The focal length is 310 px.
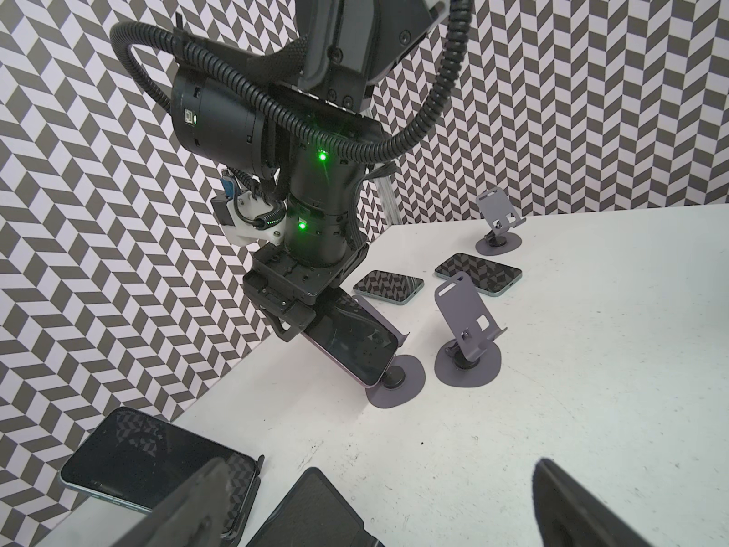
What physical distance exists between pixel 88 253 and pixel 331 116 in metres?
0.455

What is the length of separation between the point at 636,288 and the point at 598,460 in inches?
9.75

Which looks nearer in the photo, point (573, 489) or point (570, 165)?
point (573, 489)

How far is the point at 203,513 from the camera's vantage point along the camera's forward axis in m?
0.074

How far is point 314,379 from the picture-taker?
460mm

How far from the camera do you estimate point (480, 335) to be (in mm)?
346

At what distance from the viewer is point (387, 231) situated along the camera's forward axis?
85.6cm

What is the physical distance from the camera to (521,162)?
67.3 centimetres

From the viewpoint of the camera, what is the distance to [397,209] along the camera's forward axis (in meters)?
0.914

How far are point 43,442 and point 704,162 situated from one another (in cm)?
108.6

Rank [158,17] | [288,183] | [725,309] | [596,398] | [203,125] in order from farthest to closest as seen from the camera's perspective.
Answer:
[158,17], [725,309], [596,398], [288,183], [203,125]

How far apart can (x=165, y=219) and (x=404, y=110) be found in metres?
0.562

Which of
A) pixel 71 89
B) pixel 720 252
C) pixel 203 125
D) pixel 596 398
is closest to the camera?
pixel 203 125

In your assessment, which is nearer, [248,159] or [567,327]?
[248,159]

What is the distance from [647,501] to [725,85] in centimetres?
59.0

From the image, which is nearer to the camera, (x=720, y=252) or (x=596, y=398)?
(x=596, y=398)

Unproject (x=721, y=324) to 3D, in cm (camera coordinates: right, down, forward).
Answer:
(37.5, 4.9, 30.6)

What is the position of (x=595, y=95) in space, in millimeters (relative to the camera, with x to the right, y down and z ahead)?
(408, -294, 554)

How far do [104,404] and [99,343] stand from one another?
0.293 ft

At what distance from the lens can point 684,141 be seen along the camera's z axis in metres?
0.512

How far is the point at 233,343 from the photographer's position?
23.87 inches

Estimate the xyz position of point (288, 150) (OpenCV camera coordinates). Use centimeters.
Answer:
(-5.4, -8.2, 23.1)

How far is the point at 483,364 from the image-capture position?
0.372 metres
